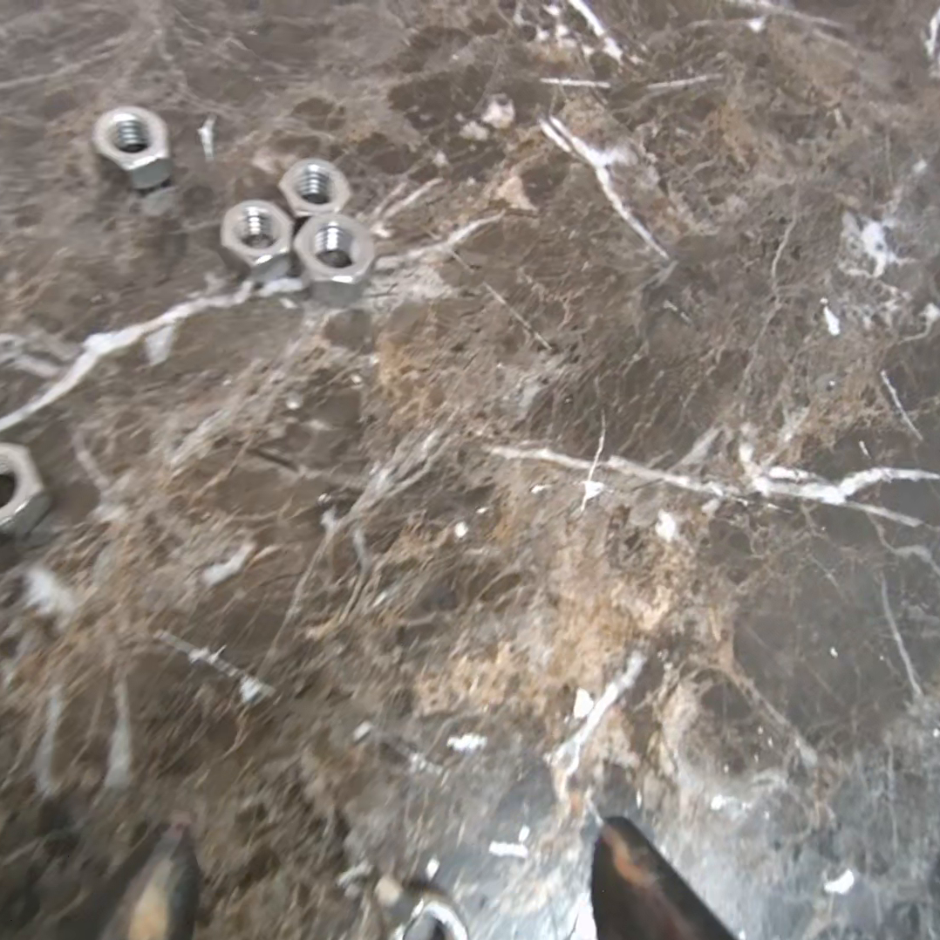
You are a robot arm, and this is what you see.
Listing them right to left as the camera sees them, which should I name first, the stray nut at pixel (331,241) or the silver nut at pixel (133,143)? the stray nut
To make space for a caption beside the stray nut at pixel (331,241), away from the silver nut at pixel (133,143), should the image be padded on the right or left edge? right
